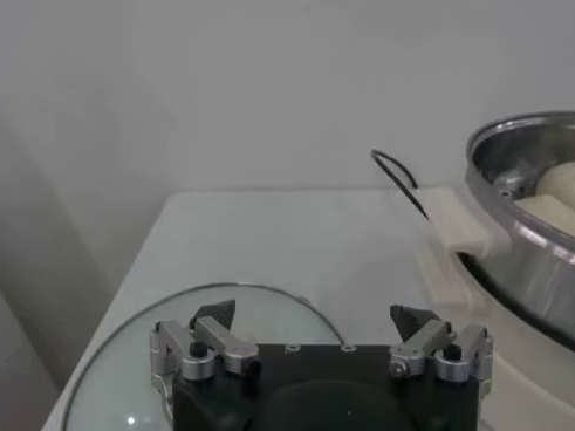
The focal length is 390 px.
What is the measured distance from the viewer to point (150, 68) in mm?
596

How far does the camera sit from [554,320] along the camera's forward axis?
0.254 meters

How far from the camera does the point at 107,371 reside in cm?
39.9

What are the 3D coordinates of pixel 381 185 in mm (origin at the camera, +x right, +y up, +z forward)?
(174, 55, 713)

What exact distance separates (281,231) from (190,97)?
260mm

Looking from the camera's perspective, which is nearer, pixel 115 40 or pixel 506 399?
pixel 506 399

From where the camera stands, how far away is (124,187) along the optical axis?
2.318ft

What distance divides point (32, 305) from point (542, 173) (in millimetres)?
992

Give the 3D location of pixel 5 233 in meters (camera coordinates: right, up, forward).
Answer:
(-0.554, -0.036, 0.758)

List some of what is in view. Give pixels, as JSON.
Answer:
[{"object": "glass lid", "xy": [138, 346]}]

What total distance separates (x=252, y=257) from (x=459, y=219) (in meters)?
0.330

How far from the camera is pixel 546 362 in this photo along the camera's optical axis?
0.272 meters

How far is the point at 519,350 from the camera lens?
0.289m

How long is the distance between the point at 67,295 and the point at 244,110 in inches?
22.95

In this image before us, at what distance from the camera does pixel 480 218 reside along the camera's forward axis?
0.285 m

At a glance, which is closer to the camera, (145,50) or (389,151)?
(145,50)

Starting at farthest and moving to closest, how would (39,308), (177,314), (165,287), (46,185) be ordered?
(39,308) → (46,185) → (165,287) → (177,314)

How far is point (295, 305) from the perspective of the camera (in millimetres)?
480
